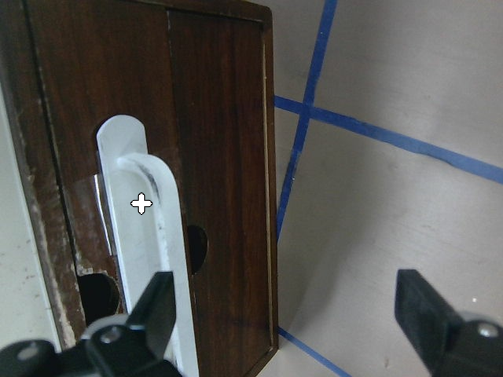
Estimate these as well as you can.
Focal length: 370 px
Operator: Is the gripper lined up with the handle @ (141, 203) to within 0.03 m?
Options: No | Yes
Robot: No
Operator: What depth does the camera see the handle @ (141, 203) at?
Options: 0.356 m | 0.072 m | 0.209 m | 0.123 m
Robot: 0.209 m
